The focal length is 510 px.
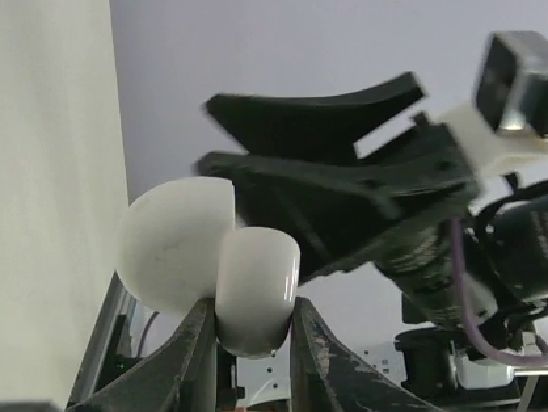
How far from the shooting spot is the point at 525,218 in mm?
291

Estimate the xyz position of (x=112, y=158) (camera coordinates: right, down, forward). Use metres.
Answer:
(-0.205, -0.060, 0.647)

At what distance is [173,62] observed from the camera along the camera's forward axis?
73.7 cm

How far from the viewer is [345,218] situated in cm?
24.8

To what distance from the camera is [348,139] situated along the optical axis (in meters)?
0.308

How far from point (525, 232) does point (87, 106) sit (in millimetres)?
423

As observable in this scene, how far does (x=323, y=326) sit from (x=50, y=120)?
0.363 meters

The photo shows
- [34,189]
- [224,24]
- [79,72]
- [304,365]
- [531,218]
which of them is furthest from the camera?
[224,24]

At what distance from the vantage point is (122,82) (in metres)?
0.738

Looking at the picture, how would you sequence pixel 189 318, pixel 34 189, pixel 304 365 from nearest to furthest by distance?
pixel 304 365 → pixel 189 318 → pixel 34 189

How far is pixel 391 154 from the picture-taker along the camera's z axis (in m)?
0.293

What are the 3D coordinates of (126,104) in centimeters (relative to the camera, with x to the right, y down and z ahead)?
(-21.6, -14.8, 75.2)

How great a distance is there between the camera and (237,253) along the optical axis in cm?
12.3

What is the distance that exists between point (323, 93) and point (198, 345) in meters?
0.705

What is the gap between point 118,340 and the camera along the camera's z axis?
1.924ft

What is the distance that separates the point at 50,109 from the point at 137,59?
0.345 metres

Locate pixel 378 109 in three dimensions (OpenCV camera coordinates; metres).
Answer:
(0.060, -0.055, 0.298)

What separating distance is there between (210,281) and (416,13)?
2.313 feet

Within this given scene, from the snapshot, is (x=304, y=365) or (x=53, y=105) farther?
(x=53, y=105)

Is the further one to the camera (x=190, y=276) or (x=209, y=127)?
(x=209, y=127)

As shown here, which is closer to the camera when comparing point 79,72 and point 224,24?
point 79,72

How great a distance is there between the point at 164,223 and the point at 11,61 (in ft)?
0.886

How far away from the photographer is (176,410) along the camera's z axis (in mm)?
72
